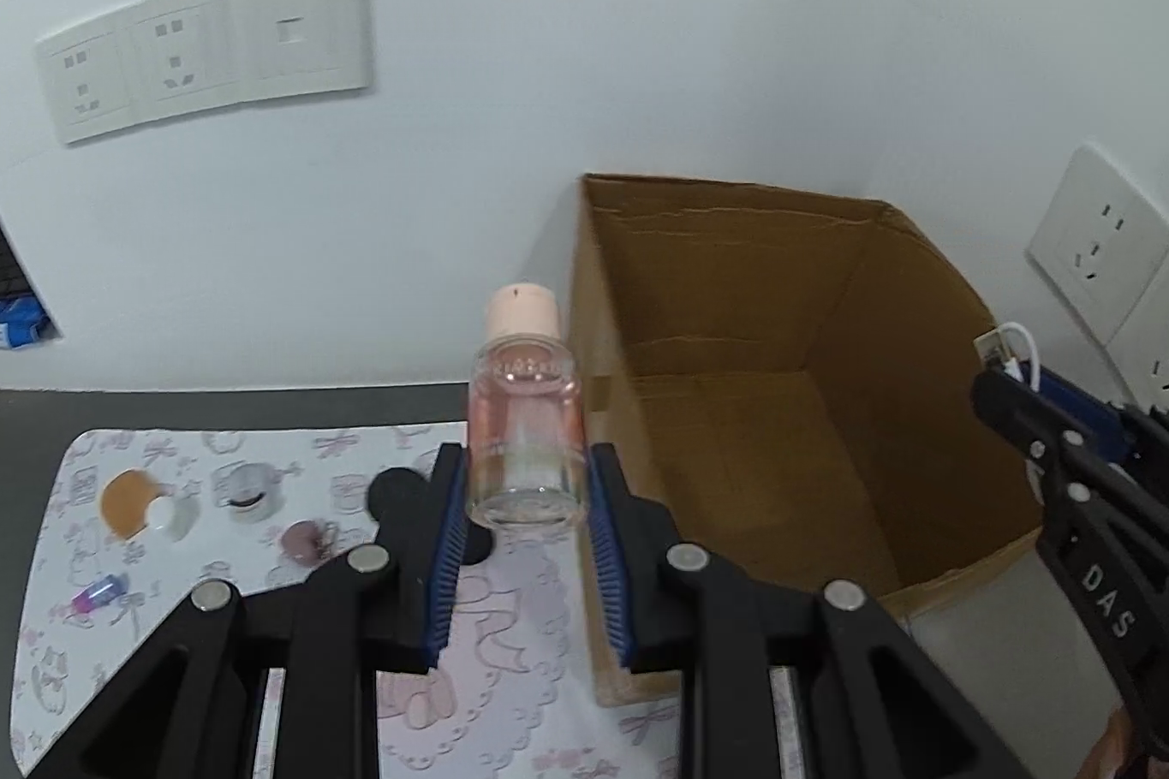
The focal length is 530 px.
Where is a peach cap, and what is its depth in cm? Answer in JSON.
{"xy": [523, 312], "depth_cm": 14.4}
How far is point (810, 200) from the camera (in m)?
0.36
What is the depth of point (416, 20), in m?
0.26
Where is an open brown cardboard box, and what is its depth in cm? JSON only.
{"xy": [764, 304], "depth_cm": 43.1}
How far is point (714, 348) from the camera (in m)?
0.47
